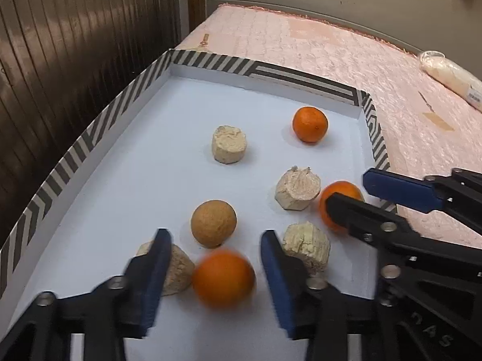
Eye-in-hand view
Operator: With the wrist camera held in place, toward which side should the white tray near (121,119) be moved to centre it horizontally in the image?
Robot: right
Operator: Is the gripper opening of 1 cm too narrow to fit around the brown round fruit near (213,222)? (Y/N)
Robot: Y
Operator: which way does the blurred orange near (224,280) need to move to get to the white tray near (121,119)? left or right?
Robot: left
